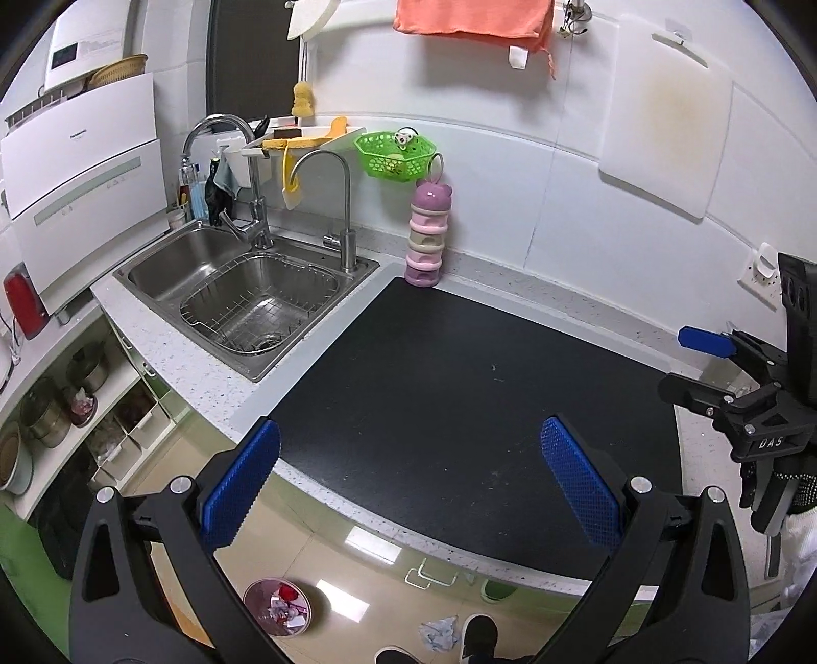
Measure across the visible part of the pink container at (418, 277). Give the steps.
Physical size ≈ 7.4 cm
Edge pixels: (404, 274), (439, 279)
Size in the image = √((439 − 404)² + (279 − 274)²) = 35 px
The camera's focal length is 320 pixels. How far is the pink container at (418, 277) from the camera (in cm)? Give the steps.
Depth = focal length × physical size ÷ size in the image = 320 × 7.4 ÷ 35 = 67.7 cm
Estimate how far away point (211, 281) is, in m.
0.646
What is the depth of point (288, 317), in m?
0.761
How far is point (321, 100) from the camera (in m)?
0.569
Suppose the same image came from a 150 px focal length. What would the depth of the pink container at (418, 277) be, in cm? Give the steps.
Depth = focal length × physical size ÷ size in the image = 150 × 7.4 ÷ 35 = 31.7 cm
